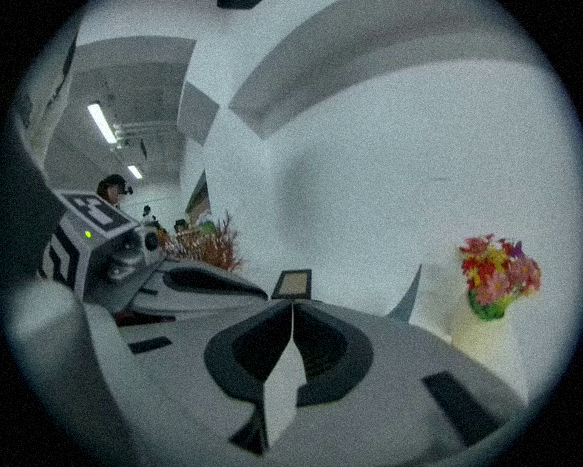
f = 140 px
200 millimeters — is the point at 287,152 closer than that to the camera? nope
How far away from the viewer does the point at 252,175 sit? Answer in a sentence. Looking through the camera, the point at 252,175 is about 513 millimeters away.
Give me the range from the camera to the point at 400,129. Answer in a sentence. The distance from the camera to the point at 400,129 is 208 millimeters.
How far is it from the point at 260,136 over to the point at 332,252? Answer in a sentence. The distance separating the point at 260,136 and the point at 332,252 is roughly 550 millimeters.
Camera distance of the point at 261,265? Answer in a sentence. The range from the camera to the point at 261,265 is 567 millimeters.
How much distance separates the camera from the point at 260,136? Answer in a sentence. Relative to the camera, the point at 260,136 sits at a depth of 513 millimeters.
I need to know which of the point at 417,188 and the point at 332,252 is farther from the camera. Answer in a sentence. Between the point at 417,188 and the point at 332,252, the greater distance from the camera belongs to the point at 332,252.
